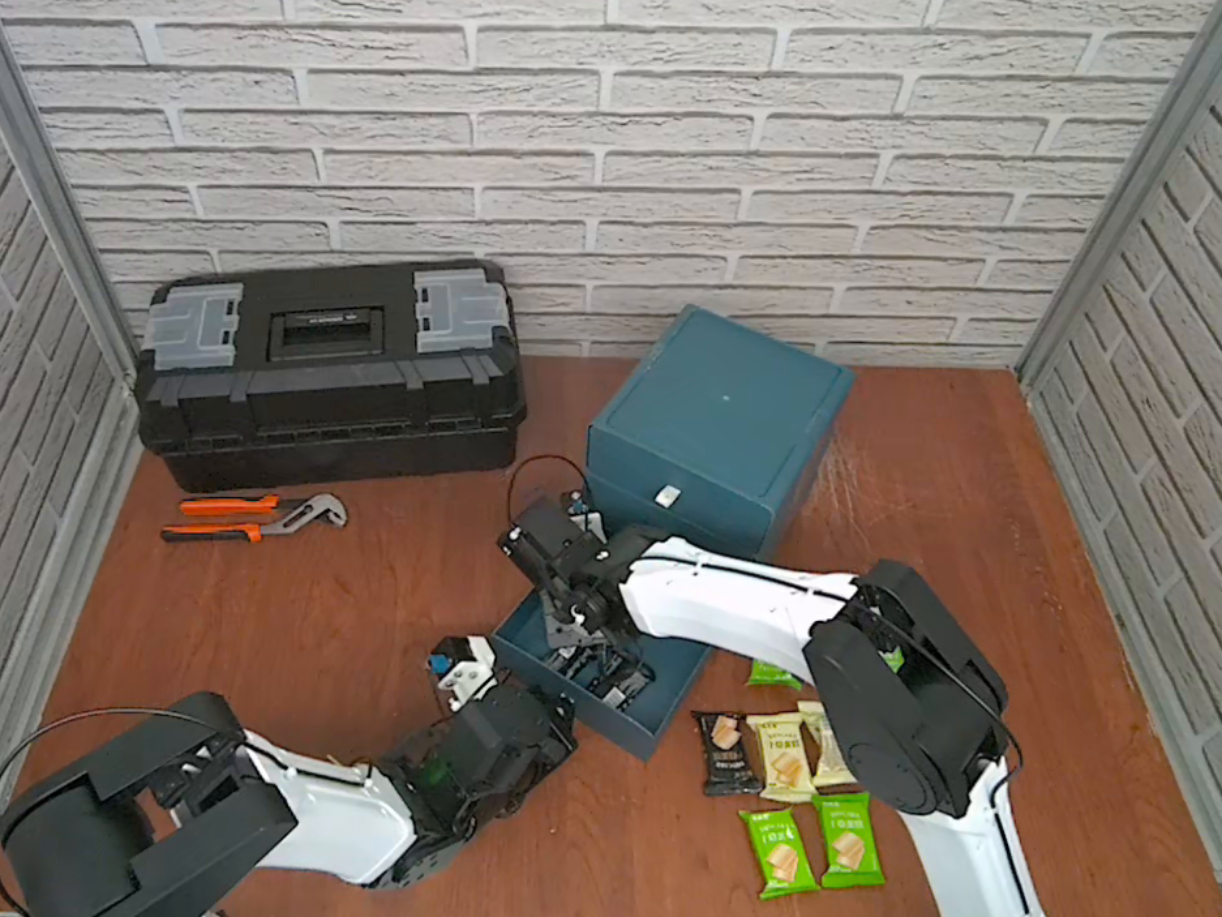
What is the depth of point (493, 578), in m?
1.04
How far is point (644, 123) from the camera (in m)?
1.01
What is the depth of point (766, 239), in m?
1.13
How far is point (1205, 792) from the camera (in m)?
0.94
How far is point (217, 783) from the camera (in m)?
0.51
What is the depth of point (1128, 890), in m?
0.84
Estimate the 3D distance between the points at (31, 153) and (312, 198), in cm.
29.1
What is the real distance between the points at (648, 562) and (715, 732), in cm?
28.5
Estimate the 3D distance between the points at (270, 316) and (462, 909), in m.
0.63
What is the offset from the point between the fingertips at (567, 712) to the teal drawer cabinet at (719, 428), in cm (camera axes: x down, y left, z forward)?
-27.1, -14.0, -2.5
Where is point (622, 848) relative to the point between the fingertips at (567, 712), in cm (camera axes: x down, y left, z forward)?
11.1, -4.8, -4.5
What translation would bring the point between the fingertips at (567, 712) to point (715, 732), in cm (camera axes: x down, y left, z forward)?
2.0, -14.2, 0.5
